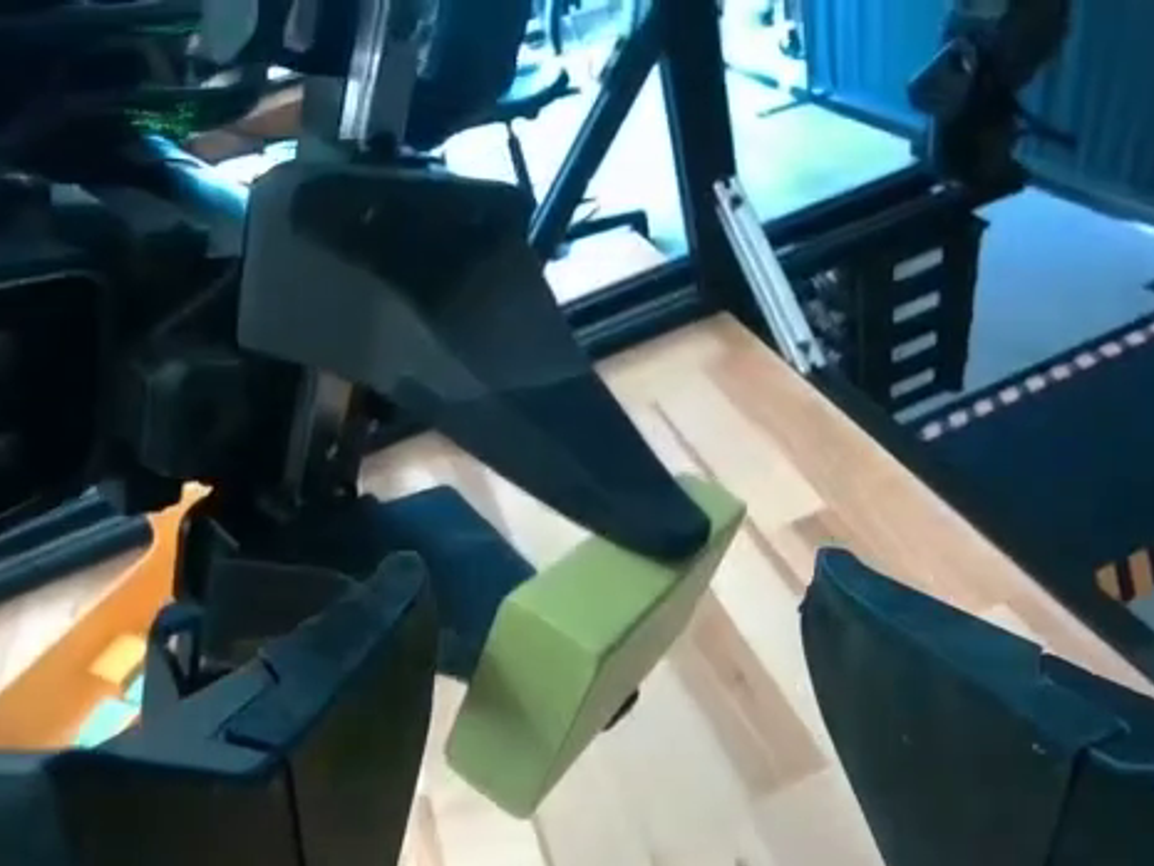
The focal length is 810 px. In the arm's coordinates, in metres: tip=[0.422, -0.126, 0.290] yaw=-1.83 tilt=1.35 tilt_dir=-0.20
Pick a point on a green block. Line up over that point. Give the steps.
Green block: pixel (589, 624)
Spot straight below the gripper: (617, 594)
Offset right in the image ≈ -0.002 m
Offset up in the image ≈ -0.011 m
Image right, in the arm's axes = (cos(yaw), sin(yaw)) = (cos(-1.83), sin(-1.83)) = (-0.256, -0.967)
Image up, in the arm's axes = (-sin(yaw), cos(yaw)) = (0.967, -0.256)
Move = offset right × image right + offset up × image up = -0.002 × (-0.256, -0.967) + (-0.011) × (0.967, -0.256) = (-0.010, 0.005) m
Target = tip + move = (0.422, -0.126) + (-0.010, 0.005) = (0.412, -0.121) m
Distance to move = √((-0.010)² + 0.005²) = 0.011 m
Lined up before moving (within 0.02 m)? 0.011 < 0.02, so yes
